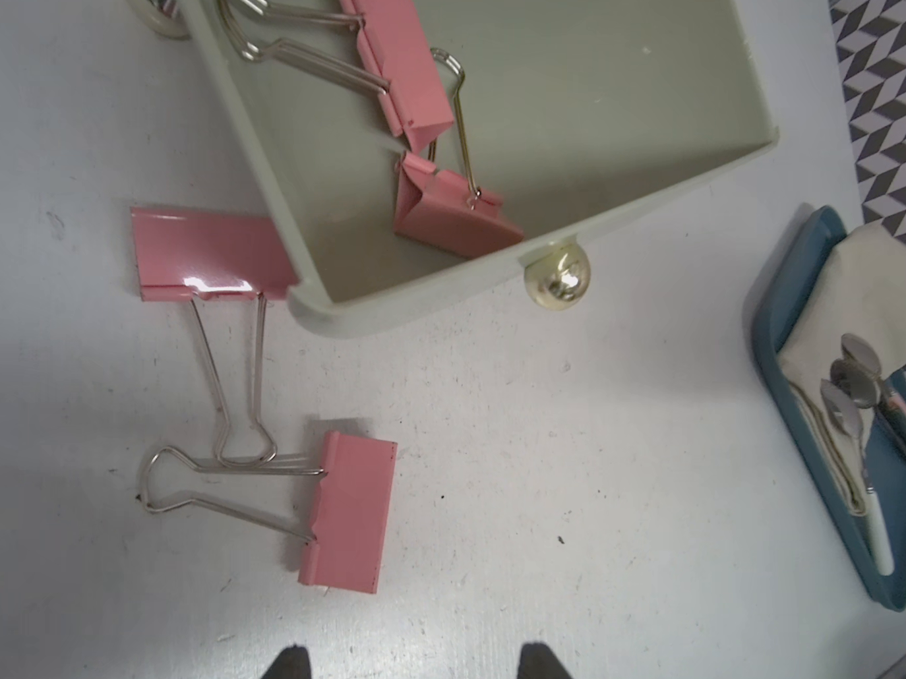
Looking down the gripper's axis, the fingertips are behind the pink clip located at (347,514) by 6.6 centimetres.
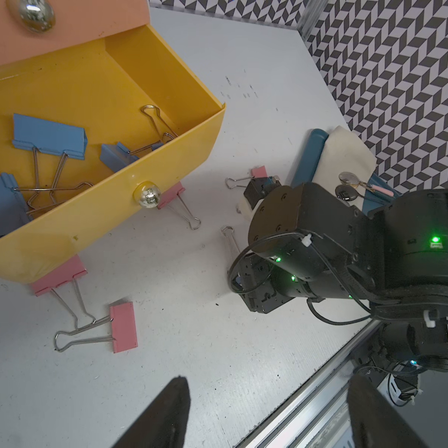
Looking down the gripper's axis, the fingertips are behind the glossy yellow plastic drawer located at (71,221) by 10.5 centimetres.
